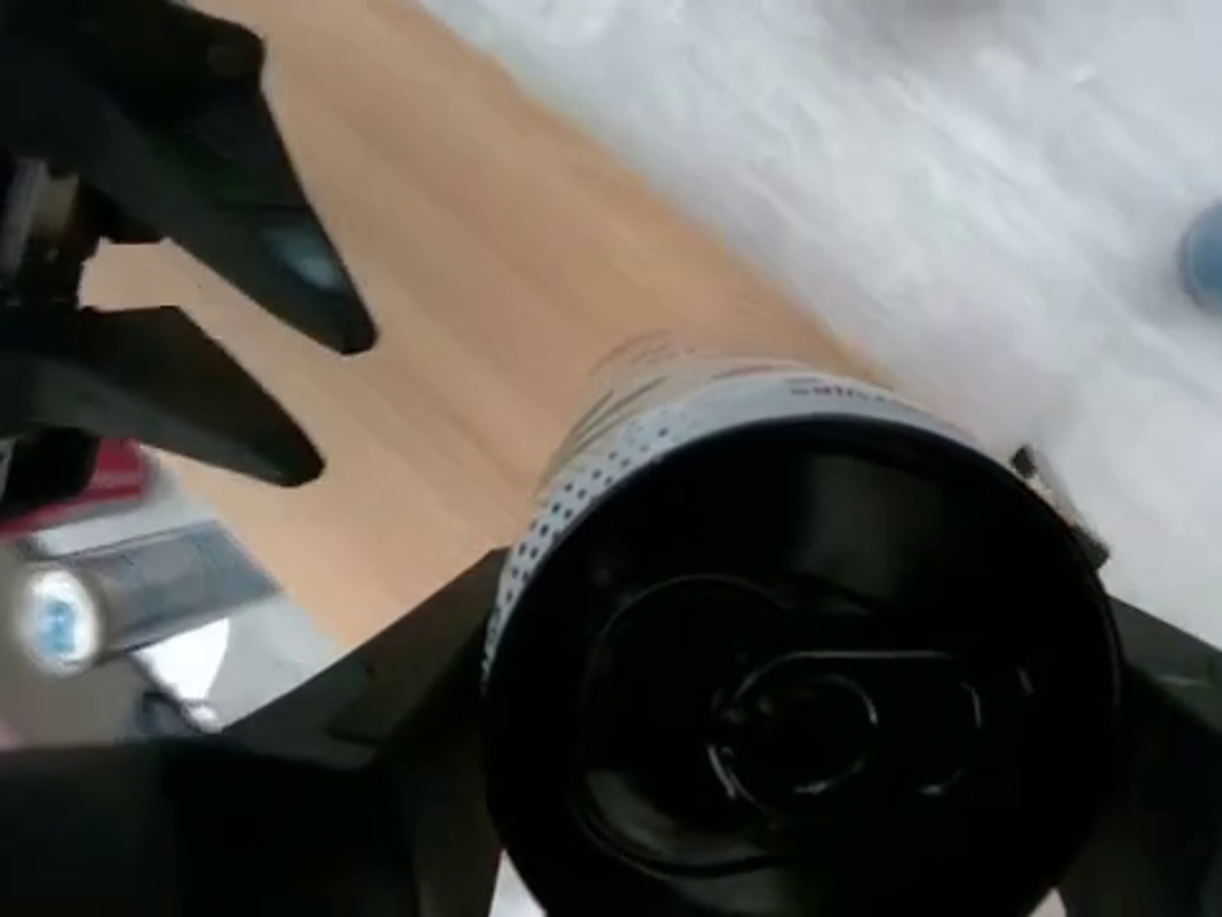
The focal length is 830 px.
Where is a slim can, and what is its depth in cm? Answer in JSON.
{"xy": [110, 599], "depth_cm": 36.1}
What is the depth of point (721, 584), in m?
0.076
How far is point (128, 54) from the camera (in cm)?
15.2
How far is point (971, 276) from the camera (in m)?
0.359
